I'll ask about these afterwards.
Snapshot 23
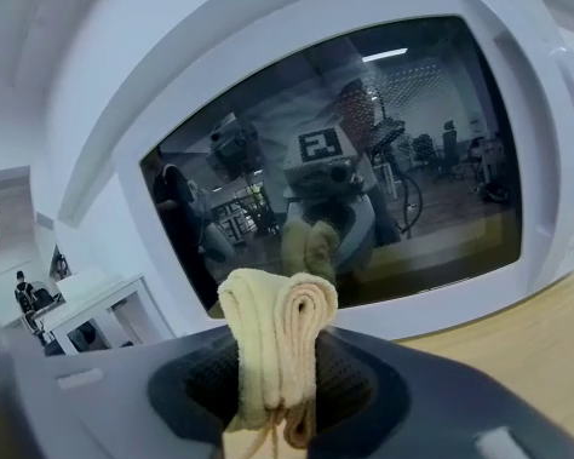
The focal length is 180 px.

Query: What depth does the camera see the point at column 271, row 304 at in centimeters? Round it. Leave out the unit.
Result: 9
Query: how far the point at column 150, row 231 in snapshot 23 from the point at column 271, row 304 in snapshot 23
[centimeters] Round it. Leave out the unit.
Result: 14
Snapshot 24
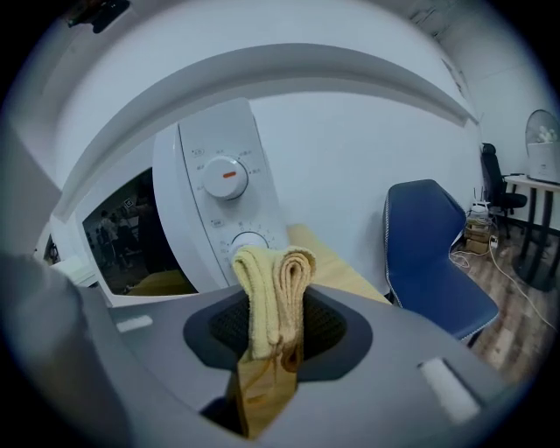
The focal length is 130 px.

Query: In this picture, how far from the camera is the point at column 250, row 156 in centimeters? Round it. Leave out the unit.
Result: 12
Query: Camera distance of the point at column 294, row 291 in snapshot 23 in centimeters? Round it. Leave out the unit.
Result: 9
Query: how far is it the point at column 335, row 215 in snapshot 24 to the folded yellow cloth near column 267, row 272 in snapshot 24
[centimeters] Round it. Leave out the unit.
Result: 55
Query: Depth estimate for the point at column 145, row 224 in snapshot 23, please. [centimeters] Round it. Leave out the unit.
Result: 15
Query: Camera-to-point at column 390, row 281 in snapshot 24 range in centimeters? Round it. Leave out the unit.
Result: 47
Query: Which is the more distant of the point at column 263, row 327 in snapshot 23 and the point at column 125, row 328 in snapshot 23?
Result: point at column 125, row 328 in snapshot 23
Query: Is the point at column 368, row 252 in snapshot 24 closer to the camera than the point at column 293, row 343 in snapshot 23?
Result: No.
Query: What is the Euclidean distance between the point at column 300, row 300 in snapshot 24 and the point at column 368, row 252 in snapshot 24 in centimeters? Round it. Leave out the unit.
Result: 72
